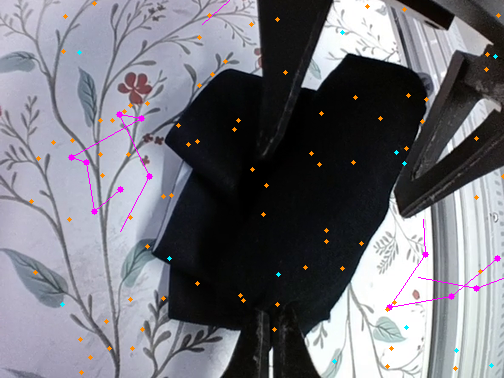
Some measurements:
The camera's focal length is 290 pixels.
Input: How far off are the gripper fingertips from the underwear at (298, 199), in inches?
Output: 1.7
